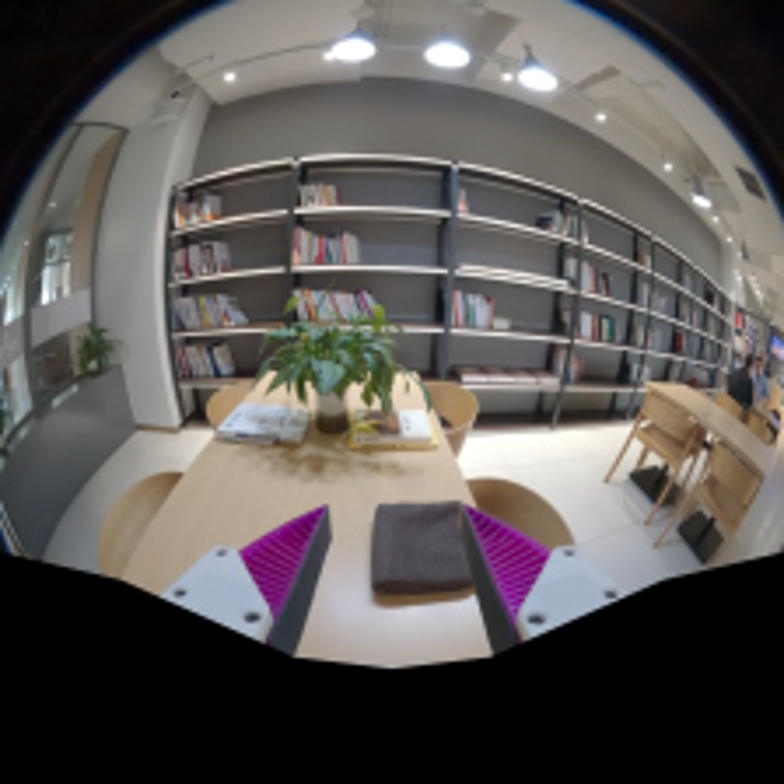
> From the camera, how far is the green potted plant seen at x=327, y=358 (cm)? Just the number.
72.6
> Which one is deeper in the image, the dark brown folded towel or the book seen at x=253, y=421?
book
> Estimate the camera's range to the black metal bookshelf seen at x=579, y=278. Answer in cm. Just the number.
192.1
